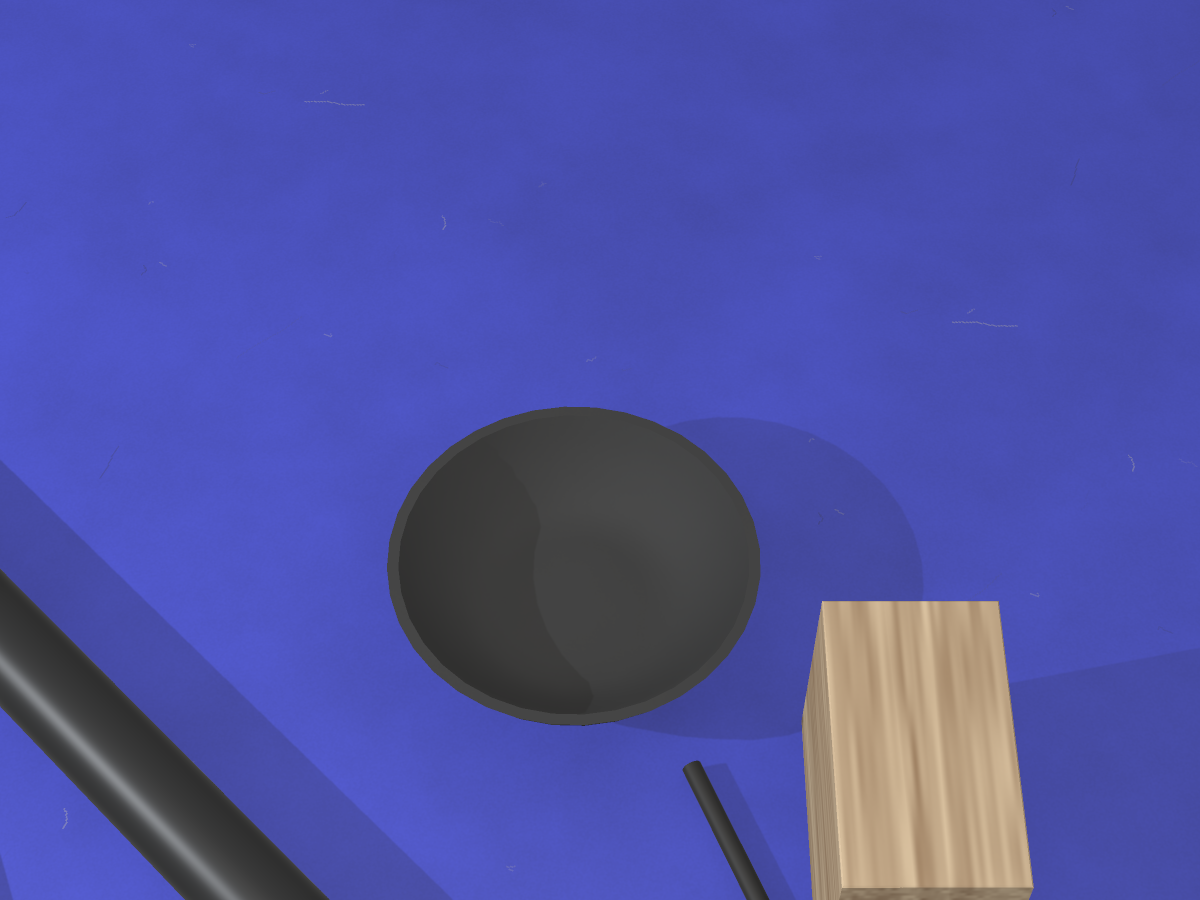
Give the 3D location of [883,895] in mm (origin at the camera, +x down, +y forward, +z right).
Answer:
(99, 489, 63)

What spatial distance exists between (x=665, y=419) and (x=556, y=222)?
3.19 inches

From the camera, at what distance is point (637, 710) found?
1.809ft

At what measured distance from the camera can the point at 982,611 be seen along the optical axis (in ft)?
1.72

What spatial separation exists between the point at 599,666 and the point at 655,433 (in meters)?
0.07

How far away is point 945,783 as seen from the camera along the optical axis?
499 millimetres

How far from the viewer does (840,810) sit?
1.626 feet

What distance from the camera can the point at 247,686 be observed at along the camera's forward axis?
584 mm

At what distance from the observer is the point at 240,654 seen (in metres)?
0.59

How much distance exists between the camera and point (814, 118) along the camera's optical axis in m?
0.70

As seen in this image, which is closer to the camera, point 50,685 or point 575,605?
point 50,685

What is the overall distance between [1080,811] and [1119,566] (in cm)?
7.6

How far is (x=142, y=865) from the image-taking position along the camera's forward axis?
55.5 centimetres

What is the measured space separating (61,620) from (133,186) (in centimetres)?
15.6

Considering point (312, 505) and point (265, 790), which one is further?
point (312, 505)

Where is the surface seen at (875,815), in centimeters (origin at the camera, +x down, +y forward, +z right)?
(8.2, 49.5, 6.2)

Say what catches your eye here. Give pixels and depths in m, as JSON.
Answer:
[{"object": "bowl", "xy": [573, 565], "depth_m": 0.601}]

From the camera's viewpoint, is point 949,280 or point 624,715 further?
point 949,280
